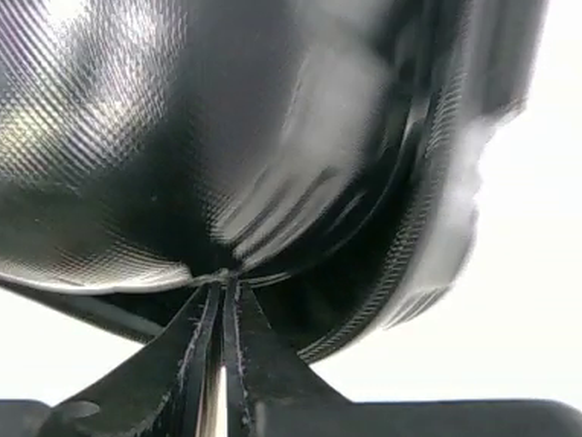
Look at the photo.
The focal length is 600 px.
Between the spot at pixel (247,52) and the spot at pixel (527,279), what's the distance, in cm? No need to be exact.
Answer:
Roughly 17 cm in a straight line.
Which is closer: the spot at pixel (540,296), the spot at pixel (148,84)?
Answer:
The closer one is the spot at pixel (148,84).
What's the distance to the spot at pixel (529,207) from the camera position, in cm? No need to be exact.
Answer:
Looks like 24 cm.
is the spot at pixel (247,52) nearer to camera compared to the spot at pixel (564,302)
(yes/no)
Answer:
yes
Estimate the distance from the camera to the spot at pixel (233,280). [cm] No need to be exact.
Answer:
Looks like 14 cm.
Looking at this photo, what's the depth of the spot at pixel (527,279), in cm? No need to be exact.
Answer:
I'd estimate 24 cm.
